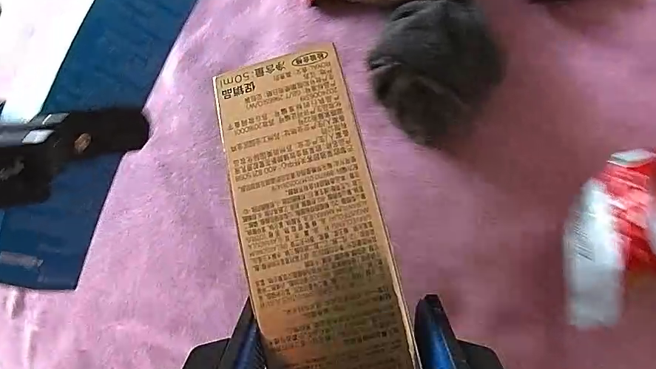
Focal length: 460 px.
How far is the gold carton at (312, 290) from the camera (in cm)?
11.3
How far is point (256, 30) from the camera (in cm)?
26.3
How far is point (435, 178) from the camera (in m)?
0.210
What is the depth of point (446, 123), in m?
0.191
